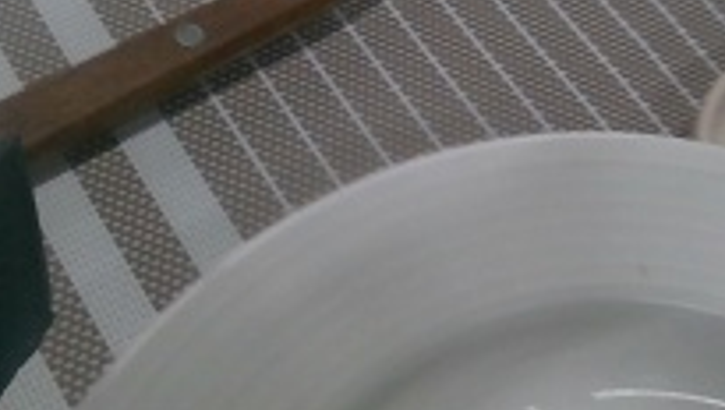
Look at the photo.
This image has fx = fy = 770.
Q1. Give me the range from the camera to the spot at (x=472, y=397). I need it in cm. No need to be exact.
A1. About 14 cm.

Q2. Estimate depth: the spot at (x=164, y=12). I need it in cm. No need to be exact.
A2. Roughly 18 cm from the viewpoint.

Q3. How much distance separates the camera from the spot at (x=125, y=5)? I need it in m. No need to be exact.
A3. It's about 0.18 m away.

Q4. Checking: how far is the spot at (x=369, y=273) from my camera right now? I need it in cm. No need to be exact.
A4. Its depth is about 13 cm.

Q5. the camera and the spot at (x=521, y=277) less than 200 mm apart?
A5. Yes

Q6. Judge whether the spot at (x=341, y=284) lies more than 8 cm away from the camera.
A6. Yes

